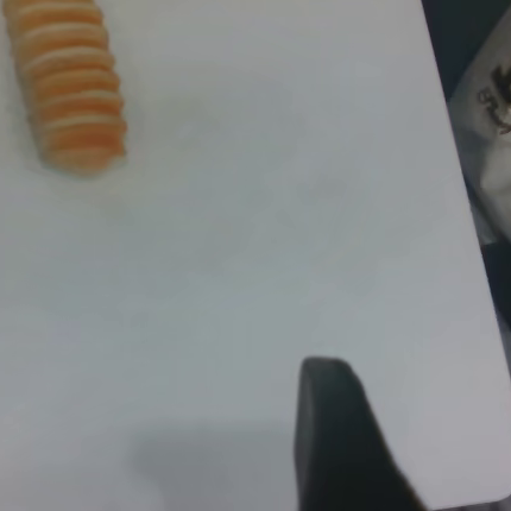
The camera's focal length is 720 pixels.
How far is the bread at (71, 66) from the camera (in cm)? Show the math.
Physical size ~ 6.4 cm
Edge pixels: (18, 80), (113, 55)
Size in the image = sqrt((113 - 18)**2 + (80 - 55)**2) = 98 px
Distance = focal length * physical size / size in the image = 720 * 6.4 / 98 = 47.0 cm
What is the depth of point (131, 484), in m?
0.427
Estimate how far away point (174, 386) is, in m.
0.446
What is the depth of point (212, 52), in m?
0.514
